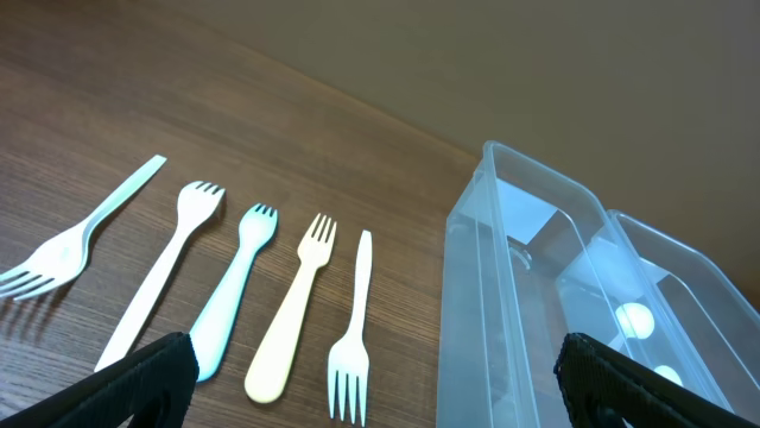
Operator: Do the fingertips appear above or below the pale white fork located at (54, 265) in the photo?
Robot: Below
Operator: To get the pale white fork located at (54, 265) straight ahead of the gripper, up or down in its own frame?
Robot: Down
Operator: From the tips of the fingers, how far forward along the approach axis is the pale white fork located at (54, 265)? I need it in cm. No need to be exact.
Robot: Approx. 11cm
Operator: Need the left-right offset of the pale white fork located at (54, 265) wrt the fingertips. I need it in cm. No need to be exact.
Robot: Left: 18cm
